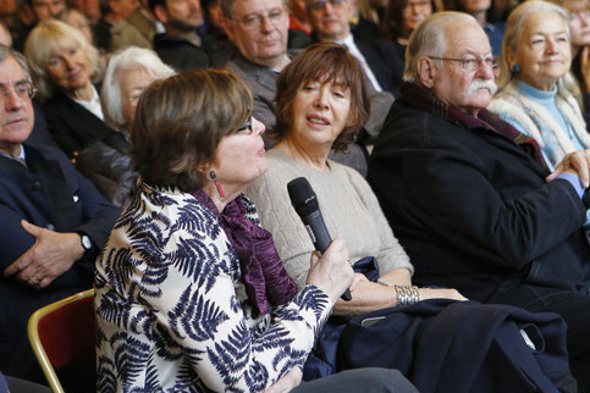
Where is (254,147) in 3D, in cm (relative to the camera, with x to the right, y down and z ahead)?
(-9, -11, 195)

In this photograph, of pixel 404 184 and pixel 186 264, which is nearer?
pixel 186 264

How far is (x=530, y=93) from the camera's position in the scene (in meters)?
3.45

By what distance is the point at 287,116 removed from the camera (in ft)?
8.73

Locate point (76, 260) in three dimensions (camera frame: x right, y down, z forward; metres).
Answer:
(-0.64, 0.19, 2.66)

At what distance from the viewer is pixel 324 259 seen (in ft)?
6.56

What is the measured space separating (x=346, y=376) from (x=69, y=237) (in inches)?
44.2

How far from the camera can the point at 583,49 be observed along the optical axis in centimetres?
467

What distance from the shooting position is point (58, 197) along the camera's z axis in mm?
2844

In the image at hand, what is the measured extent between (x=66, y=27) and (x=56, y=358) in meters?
2.48

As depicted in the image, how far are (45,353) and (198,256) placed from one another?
1.85ft

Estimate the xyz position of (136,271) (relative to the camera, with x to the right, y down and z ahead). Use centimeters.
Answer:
(-31, 14, 176)

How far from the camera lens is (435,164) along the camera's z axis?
2.67 metres

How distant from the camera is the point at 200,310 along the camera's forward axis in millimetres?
1714

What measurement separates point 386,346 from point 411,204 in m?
0.66

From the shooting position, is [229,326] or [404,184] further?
[404,184]

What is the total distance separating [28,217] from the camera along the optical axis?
108 inches

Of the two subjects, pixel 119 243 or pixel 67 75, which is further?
pixel 67 75

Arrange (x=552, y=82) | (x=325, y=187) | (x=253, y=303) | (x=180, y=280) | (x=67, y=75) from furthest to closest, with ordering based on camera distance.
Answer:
(x=67, y=75)
(x=552, y=82)
(x=325, y=187)
(x=253, y=303)
(x=180, y=280)

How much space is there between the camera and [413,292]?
2.44 m

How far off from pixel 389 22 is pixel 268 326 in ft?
12.2

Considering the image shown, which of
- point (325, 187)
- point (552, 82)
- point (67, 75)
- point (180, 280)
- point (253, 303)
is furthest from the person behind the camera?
point (67, 75)

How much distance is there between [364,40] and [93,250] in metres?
3.18
